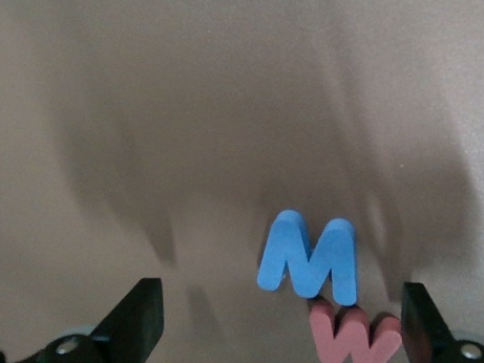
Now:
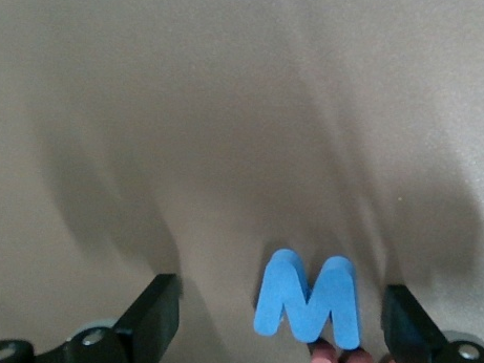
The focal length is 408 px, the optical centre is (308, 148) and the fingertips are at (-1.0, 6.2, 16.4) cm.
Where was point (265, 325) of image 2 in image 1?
[268, 281]
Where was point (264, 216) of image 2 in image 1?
[270, 180]
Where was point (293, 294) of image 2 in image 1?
[296, 252]
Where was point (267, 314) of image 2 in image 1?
[270, 270]
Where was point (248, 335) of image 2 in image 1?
[251, 290]
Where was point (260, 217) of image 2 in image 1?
[267, 181]
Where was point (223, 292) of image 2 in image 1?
[227, 250]
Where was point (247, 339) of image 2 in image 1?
[250, 294]
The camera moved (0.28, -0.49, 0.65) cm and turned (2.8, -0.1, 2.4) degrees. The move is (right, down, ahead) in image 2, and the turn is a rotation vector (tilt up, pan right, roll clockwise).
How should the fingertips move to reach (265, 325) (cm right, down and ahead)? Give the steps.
Same point in image 1: (268, 281)
Lens distortion: small
With the camera's turn undone = (268, 281) rotated by (-2.8, 0.1, -2.4) degrees = (274, 305)
Disparity in y = 305 - 325 = -20 px
Pixels from centre = 305 - 148 = 157 px
Depth = (focal length * move down - pixels from centre * move ahead) / disparity = (408 * (-0.49) - 157 * 0.65) / (-20) = (-199.92 - 102.05) / (-20) = -301.97 / (-20) = 15.1 cm
Right of the camera = (x - centre x) * depth / focal length = (265 - 308) * 15.1 / 408 = -1.6 cm
Down from the camera = (y - centre y) * depth / focal length = (325 - 148) * 15.1 / 408 = 6.6 cm
Offset = (right, down, depth) - fingertips = (-1.6, 6.6, 15.1) - (-1.0, 6.2, 16.4) = (-0.6, 0.4, -1.3) cm
Between the fingers? yes
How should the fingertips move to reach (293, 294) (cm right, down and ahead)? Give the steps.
Same point in image 1: (296, 252)
Lens distortion: small
With the camera's turn undone = (296, 252) rotated by (-2.8, 0.1, -2.4) degrees = (301, 274)
Disparity in y = 274 - 294 = -20 px
Pixels from centre = 274 - 148 = 126 px
Depth = (focal length * move down - pixels from centre * move ahead) / disparity = (408 * (-0.49) - 126 * 0.65) / (-20) = (-199.92 - 81.9) / (-20) = -281.82 / (-20) = 14.1 cm
Right of the camera = (x - centre x) * depth / focal length = (293 - 308) * 14.1 / 408 = -0.5 cm
Down from the camera = (y - centre y) * depth / focal length = (294 - 148) * 14.1 / 408 = 5.0 cm
Offset = (right, down, depth) - fingertips = (-0.5, 5.0, 14.1) - (-1.0, 6.2, 16.4) = (0.5, -1.2, -2.3) cm
Between the fingers? maybe
